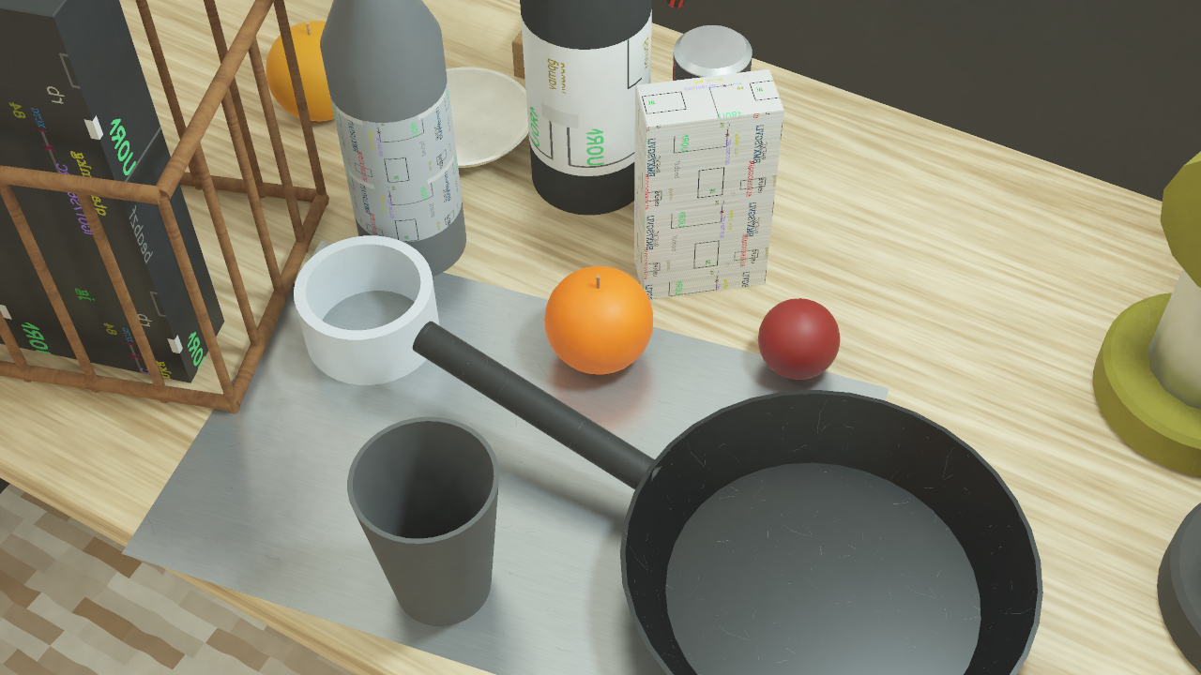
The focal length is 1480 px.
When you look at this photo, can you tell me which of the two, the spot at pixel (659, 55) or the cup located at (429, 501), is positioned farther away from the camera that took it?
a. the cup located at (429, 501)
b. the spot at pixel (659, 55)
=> b.
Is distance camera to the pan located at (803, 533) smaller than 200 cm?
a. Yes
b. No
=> a.
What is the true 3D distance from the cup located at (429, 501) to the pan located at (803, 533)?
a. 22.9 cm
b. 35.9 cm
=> a.
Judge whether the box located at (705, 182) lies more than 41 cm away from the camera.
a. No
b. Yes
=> b.
